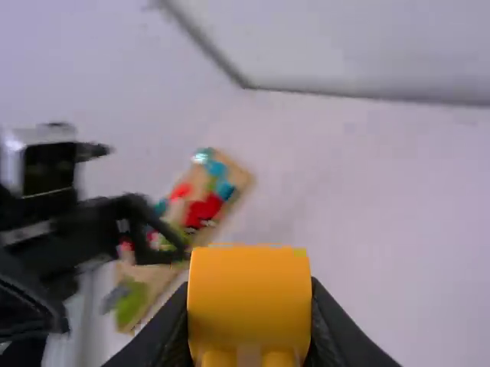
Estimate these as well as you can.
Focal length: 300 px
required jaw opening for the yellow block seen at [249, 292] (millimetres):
33
